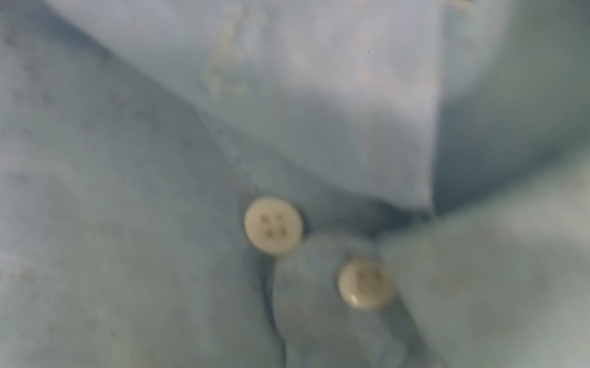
the spot at pixel (143, 296) range from camera (cm) = 9
Distance (the spot at pixel (102, 127), the spot at pixel (143, 296)) (cm) = 4
sensor-to-spot at pixel (34, 55) distance (cm) = 8
depth to the spot at pixel (225, 366) (cm) = 9
range to the spot at pixel (102, 127) (cm) = 8
Euclidean the spot at pixel (576, 21)–the spot at pixel (34, 55) (cm) = 11
